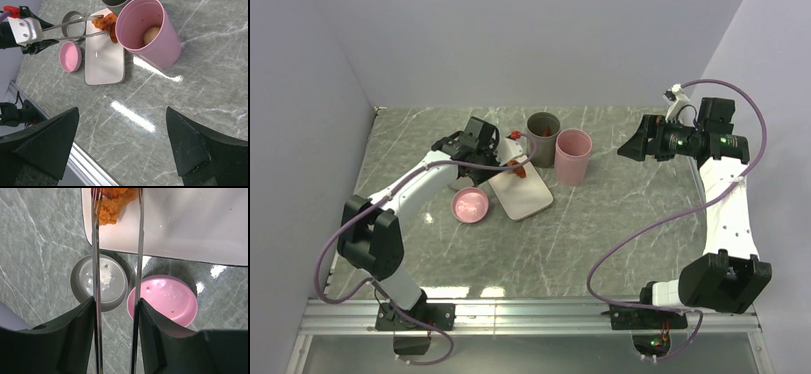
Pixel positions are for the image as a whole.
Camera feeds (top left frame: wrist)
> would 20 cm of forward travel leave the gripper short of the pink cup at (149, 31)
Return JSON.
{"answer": true}
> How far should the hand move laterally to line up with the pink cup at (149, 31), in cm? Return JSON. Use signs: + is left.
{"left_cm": -6.2}
